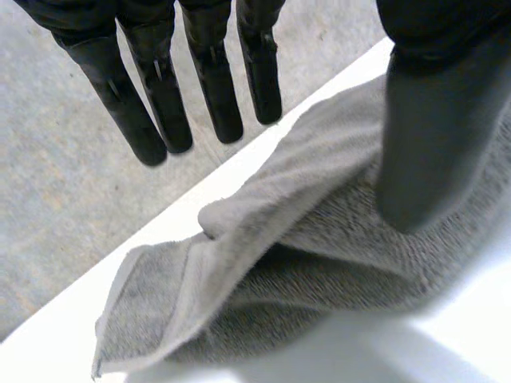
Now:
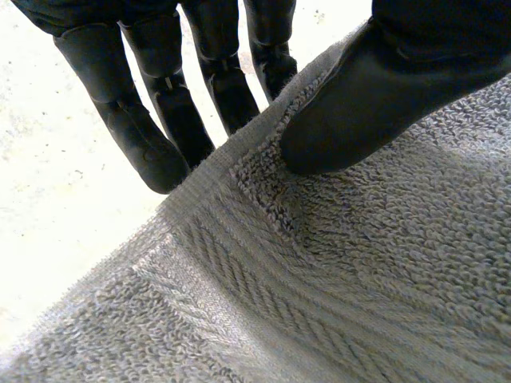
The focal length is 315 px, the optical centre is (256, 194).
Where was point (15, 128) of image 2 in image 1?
[23, 145]
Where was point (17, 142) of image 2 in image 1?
[22, 155]
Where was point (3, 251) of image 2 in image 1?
out of view
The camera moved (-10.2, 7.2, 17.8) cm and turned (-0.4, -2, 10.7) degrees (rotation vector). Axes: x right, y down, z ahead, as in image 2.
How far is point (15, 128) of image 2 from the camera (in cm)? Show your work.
Match in image 1: (23, 145)
Lens distortion: small
With the camera's turn undone = (23, 145) rotated by (0.4, 2, -10.7) degrees = (34, 186)
Shift in y = 186 - 128 = 58 px
Pixels from centre = 186 - 194 = -8 px
Depth = (focal length * move down - pixels from centre * move ahead) / shift = (315 * 7.2 - (-8) * 17.8) / 58 = (2268 - (-142.4)) / 58 = 2410.4 / 58 = 41.6 cm
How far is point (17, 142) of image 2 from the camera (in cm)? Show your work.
Match in image 1: (22, 155)
Lens distortion: small
With the camera's turn undone = (22, 155) rotated by (0.4, 2, -10.7) degrees = (35, 196)
Shift in y = 196 - 142 = 54 px
Pixels from centre = 196 - 194 = 2 px
Depth = (focal length * move down - pixels from centre * move ahead) / shift = (315 * 7.2 - 2 * 17.8) / 54 = (2268 - 35.6) / 54 = 2232.4 / 54 = 41.3 cm
